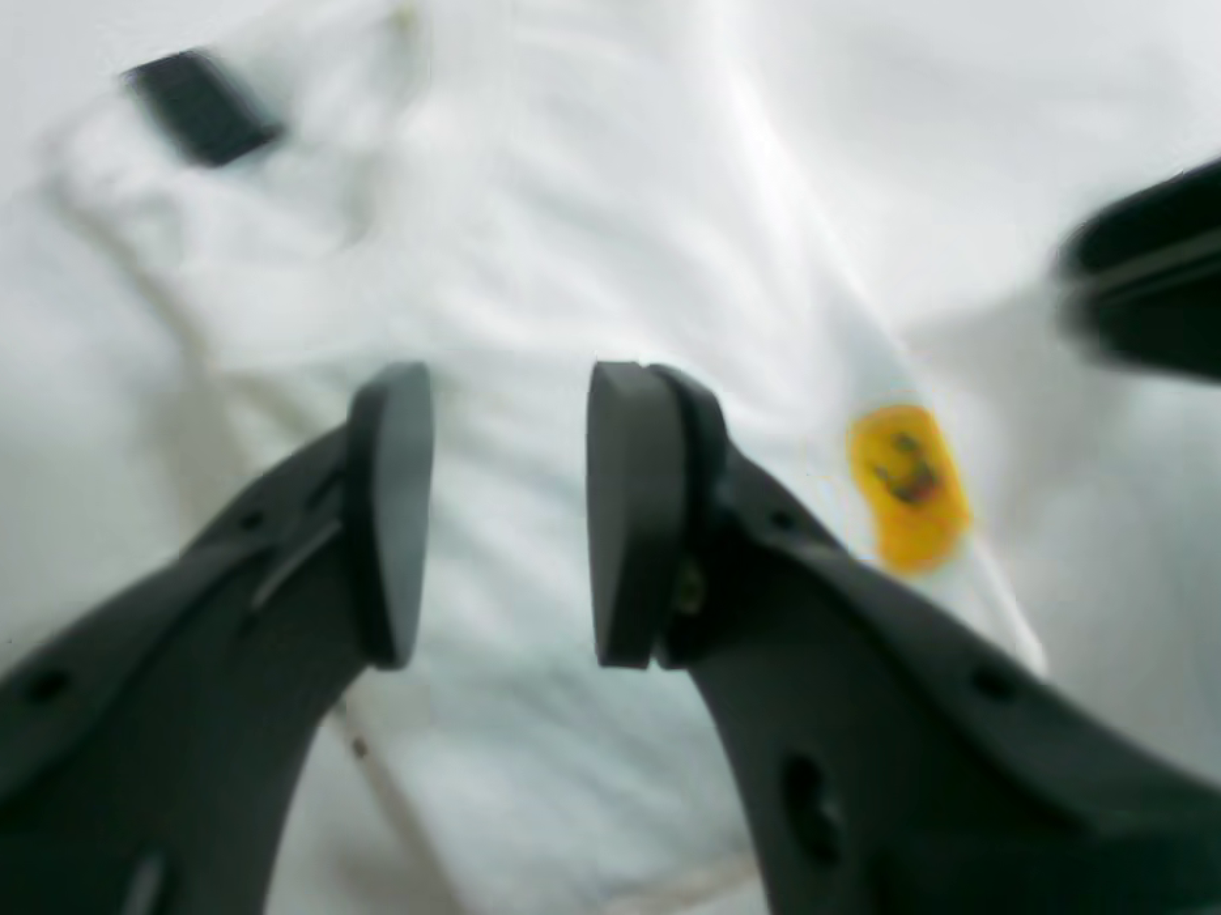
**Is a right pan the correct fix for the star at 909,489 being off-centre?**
yes

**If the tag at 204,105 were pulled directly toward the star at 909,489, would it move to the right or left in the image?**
right

